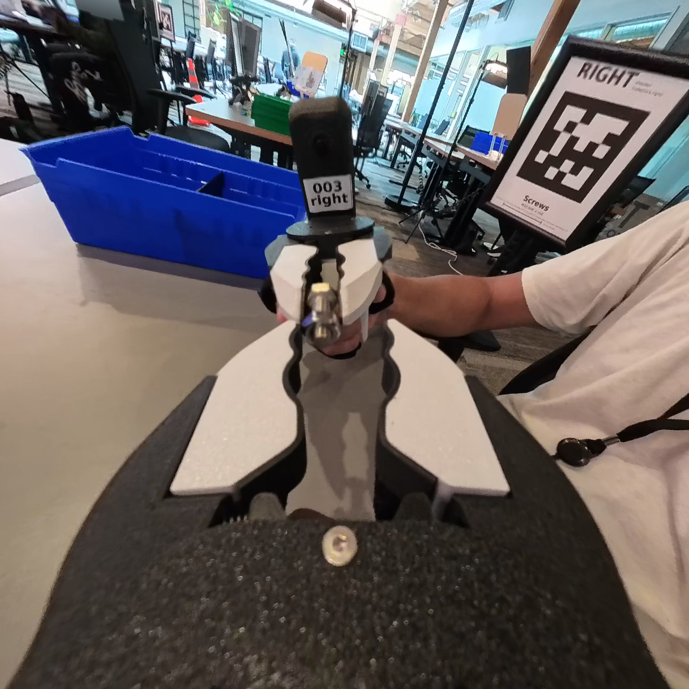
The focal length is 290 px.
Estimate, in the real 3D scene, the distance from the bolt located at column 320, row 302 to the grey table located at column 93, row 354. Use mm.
242 mm or so.

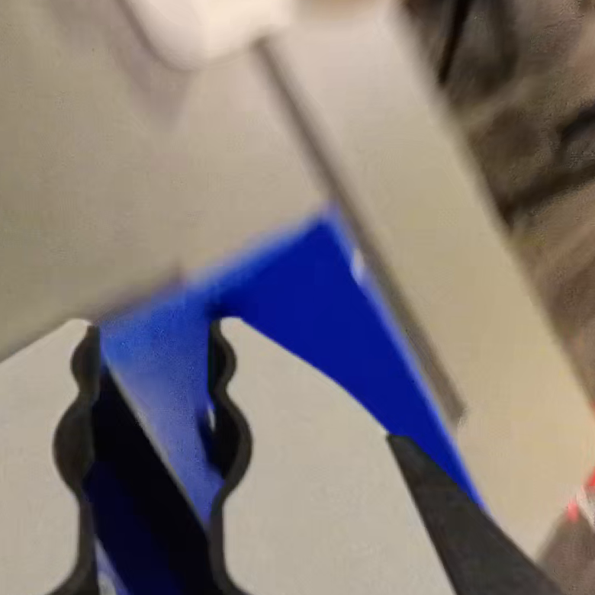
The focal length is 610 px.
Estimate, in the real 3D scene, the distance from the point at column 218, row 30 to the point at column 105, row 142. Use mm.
135 mm or so.

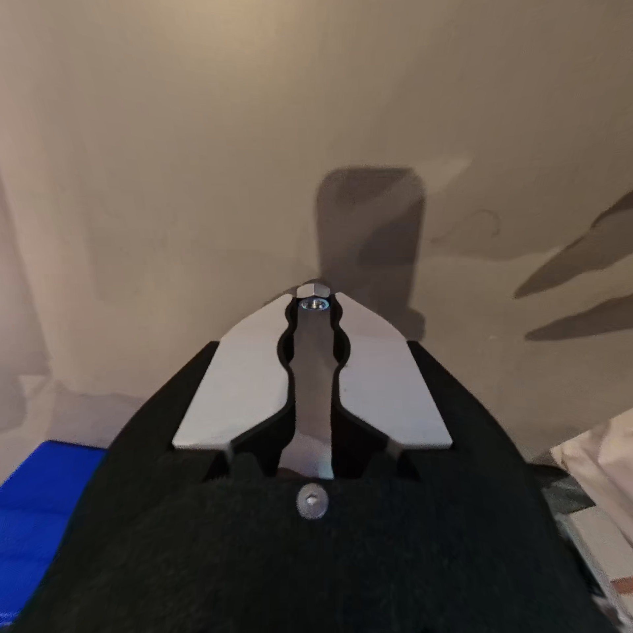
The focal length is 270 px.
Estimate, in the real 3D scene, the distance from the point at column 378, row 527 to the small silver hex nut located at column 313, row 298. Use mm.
95 mm or so.

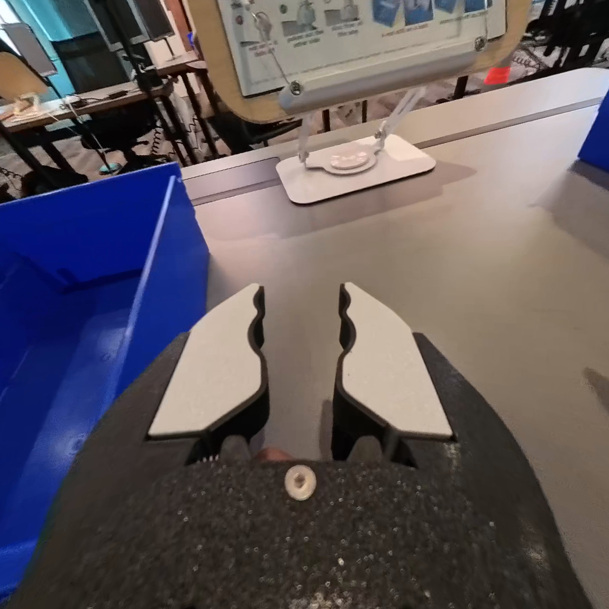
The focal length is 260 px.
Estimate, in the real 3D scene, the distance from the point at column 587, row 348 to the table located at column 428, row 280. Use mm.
118 mm or so.

